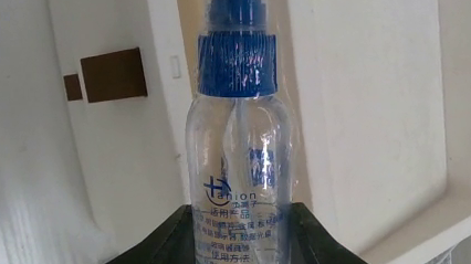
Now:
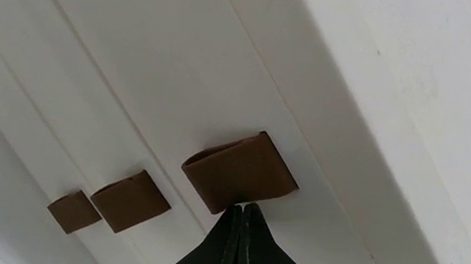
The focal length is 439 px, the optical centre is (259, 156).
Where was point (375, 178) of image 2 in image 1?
[287, 77]
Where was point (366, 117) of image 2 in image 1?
[294, 40]
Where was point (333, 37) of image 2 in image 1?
out of view
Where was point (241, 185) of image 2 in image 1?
moved
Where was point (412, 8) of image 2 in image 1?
[349, 16]
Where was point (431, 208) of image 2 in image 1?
[311, 107]
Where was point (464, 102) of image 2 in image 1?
[362, 86]
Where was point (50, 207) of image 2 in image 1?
[65, 77]
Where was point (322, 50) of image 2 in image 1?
out of view
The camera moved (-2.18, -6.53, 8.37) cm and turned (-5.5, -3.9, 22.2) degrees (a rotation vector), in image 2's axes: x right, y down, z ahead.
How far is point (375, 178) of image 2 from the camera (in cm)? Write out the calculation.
In image 1: (287, 77)
Lens distortion: small
With the camera's turn undone = (287, 77) rotated by (5.5, 3.9, -22.2) degrees = (276, 22)
Shift in y = 22 - 178 = -156 px
Pixels from centre = 22 - 156 = -134 px
Depth = (focal length * move down - pixels from centre * move ahead) / shift = (439 * (-6.53) - (-134) * 8.37) / (-156) = (-2866.67 - (-1121.58)) / (-156) = -1745.09 / (-156) = 11.2 cm
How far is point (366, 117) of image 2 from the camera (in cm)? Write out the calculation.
In image 1: (294, 40)
Lens distortion: small
With the camera's turn undone = (294, 40) rotated by (5.5, 3.9, -22.2) degrees = (269, -17)
Shift in y = -17 - 117 = -134 px
Pixels from centre = -17 - 156 = -173 px
Depth = (focal length * move down - pixels from centre * move ahead) / shift = (439 * (-6.53) - (-173) * 8.37) / (-134) = (-2866.67 - (-1448.01)) / (-134) = -1418.66 / (-134) = 10.6 cm
